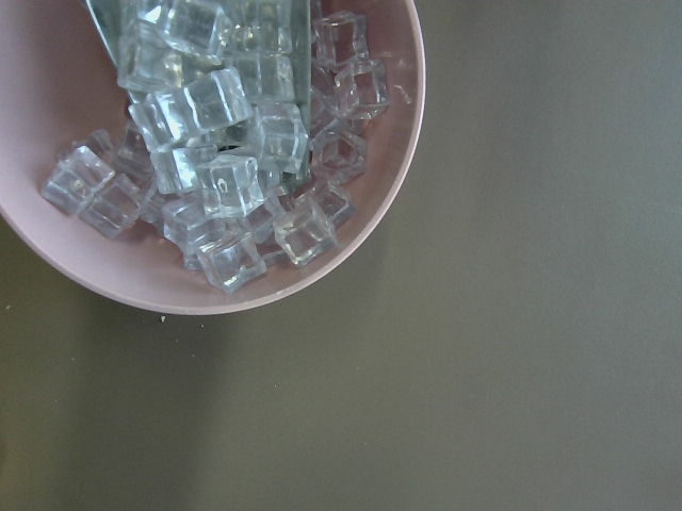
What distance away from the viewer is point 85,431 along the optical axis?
0.325 m

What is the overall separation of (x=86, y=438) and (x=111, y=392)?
0.036m

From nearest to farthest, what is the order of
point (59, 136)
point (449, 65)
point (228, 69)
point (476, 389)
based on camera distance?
point (228, 69), point (59, 136), point (449, 65), point (476, 389)

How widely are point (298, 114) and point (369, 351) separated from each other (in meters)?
0.165

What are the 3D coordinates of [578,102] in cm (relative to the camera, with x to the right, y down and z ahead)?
(14.5, -9.3, 30.4)

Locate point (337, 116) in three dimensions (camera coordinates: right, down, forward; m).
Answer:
(-0.003, -0.071, 0.254)

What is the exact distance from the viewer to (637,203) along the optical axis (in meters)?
0.311

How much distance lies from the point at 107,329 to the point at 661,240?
359 millimetres

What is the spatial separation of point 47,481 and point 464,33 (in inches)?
15.58

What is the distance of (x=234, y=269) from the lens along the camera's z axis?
0.772 feet

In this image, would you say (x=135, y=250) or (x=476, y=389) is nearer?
(x=135, y=250)

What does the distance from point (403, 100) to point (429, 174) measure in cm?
8.5

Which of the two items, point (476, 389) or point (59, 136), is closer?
point (59, 136)

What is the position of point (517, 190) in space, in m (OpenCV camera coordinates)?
(0.110, -0.040, 0.309)

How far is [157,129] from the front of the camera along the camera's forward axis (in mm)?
219

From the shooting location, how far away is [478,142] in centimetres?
30.6

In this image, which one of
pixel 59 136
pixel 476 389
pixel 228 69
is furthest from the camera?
pixel 476 389

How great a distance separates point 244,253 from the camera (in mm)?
237

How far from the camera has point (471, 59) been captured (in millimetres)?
300

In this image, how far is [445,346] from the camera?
1.051 feet

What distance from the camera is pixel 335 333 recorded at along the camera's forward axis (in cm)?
31.9

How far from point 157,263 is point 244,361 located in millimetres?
95

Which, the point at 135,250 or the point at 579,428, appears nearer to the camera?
the point at 135,250
